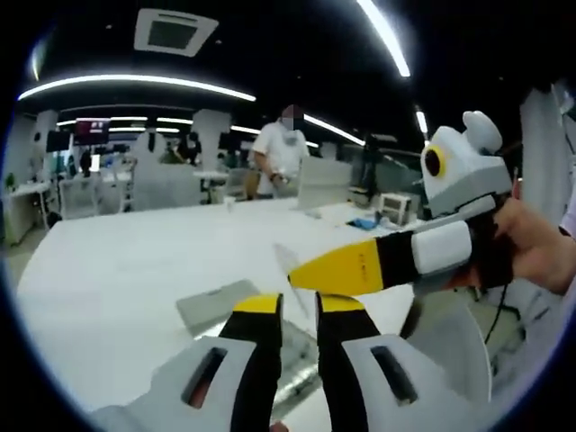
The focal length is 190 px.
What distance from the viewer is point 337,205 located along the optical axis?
161.8cm

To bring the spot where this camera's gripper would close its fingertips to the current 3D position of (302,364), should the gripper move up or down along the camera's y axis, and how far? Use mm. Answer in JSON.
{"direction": "down", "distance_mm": 174}

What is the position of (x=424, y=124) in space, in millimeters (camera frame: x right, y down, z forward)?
(3246, -2128, 3670)

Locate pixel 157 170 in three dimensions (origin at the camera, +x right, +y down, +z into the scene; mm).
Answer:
(-920, -257, 1013)

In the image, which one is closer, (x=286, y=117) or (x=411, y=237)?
(x=411, y=237)

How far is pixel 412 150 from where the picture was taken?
4852 mm

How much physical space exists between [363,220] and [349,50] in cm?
263.4

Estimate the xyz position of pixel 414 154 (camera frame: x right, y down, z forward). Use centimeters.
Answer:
(349.2, -161.0, 467.3)

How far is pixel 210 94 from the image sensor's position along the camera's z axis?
13.866 ft

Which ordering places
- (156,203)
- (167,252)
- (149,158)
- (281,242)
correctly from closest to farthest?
(167,252) → (281,242) → (156,203) → (149,158)

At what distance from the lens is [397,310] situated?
0.386 metres

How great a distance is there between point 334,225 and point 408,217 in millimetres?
665

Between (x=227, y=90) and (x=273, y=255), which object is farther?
(x=227, y=90)

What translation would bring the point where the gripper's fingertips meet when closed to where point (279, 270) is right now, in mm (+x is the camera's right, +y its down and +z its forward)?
(-45, 132, 427)

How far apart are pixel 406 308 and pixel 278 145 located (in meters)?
1.608

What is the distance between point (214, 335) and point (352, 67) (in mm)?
3660

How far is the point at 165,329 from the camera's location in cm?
24.6

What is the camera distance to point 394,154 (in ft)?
15.757

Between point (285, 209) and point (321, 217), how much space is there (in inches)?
10.47

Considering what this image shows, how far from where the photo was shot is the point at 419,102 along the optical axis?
289.2 centimetres

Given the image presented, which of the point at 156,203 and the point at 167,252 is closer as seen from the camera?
the point at 167,252

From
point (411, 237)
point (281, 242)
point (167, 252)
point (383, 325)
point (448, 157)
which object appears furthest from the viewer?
point (281, 242)

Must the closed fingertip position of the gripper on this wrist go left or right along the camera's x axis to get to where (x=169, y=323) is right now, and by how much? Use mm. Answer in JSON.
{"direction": "left", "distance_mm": 245}

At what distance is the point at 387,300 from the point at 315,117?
524.0 centimetres

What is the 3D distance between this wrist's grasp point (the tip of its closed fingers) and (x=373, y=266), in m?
0.062

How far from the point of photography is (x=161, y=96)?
3.450 metres

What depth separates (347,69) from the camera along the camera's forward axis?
262.7cm
